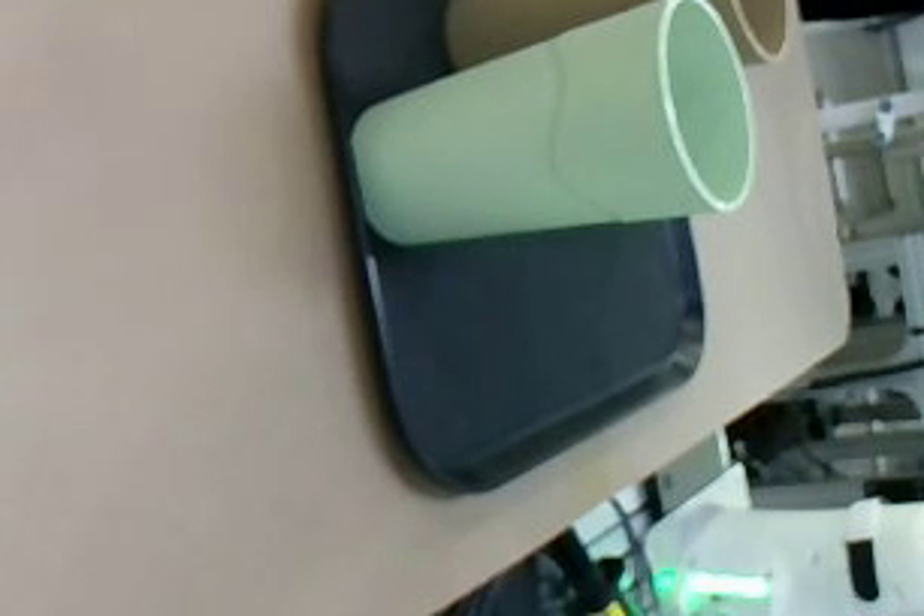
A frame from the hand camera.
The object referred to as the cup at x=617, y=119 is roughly 17 centimeters long.
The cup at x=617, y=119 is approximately 7 centimeters in width.
